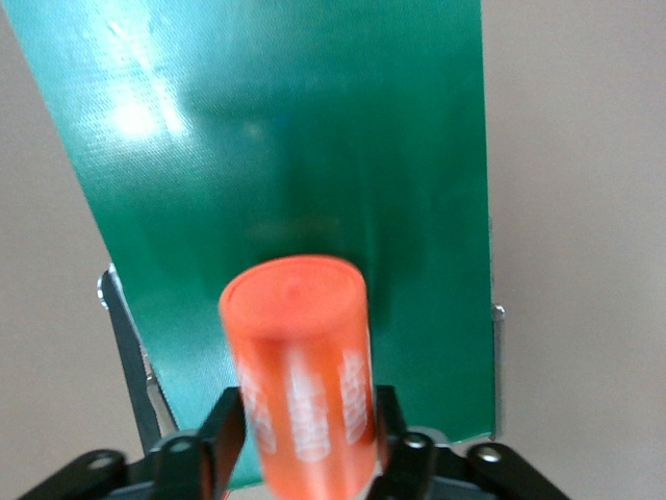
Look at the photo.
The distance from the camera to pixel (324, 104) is 13.9 cm.
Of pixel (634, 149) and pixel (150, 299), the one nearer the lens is pixel (150, 299).
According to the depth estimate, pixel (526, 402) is 28.8 cm from the camera.
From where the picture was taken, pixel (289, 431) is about 12.8 cm away.
